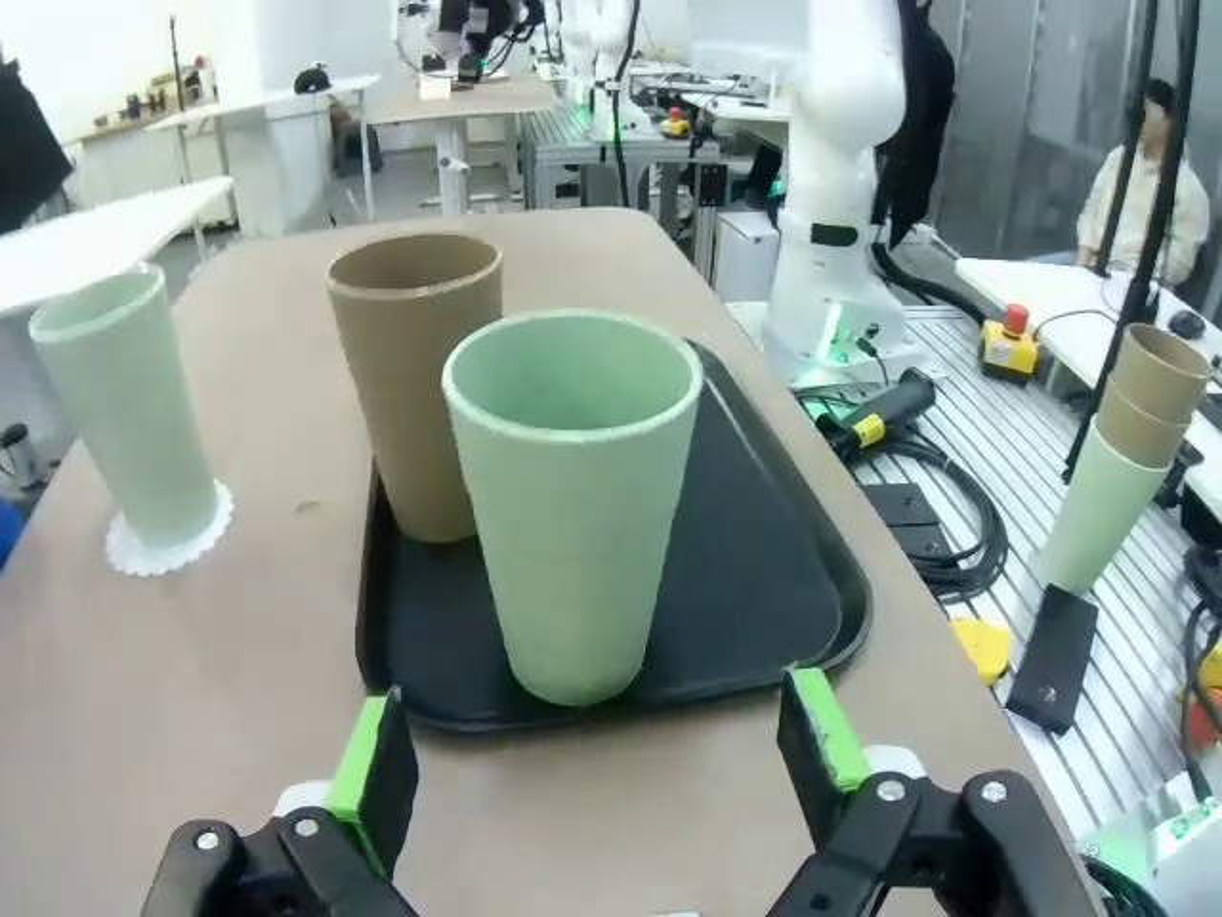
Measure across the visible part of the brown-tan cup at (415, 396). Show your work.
Real size ≈ 16.2 cm
Opposite edges: (415, 235), (415, 537)
Apparent size = 537 - 235 = 302 px
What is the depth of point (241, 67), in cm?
291.5
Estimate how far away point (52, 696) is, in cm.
26.8
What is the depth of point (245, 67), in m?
2.911
